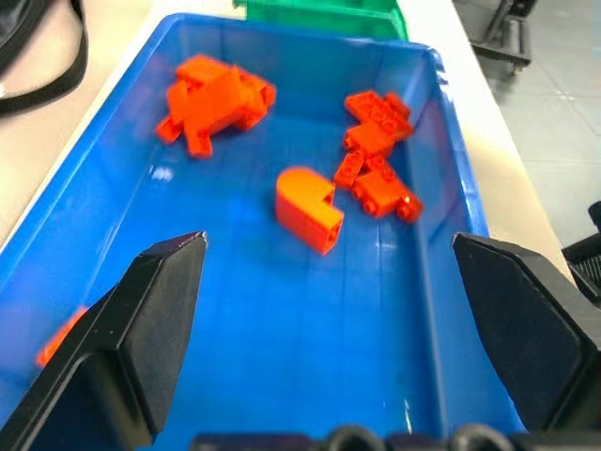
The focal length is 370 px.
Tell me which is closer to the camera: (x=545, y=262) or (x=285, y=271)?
(x=545, y=262)

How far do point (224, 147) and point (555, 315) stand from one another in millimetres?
261

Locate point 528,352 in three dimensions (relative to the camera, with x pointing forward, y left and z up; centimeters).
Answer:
(7.0, -4.3, -2.4)

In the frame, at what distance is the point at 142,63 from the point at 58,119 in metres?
0.106

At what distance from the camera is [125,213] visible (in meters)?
0.242

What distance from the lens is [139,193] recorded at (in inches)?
10.02

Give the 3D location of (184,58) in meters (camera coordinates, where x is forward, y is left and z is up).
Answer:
(0.313, 0.097, 0.142)

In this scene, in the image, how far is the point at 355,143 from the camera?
0.942ft

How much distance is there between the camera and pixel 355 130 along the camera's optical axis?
0.291 m

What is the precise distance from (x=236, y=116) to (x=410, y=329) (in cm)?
18.8

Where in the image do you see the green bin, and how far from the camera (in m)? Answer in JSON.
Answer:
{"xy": [319, 18], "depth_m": 0.309}

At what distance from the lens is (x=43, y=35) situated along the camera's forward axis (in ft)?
1.233

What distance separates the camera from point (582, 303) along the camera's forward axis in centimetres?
6.4

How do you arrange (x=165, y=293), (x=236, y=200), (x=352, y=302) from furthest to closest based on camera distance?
(x=236, y=200)
(x=352, y=302)
(x=165, y=293)

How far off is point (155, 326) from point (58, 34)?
440 mm

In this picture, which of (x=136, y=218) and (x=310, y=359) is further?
(x=136, y=218)

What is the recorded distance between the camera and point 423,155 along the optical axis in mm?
270

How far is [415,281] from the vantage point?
23.4 cm
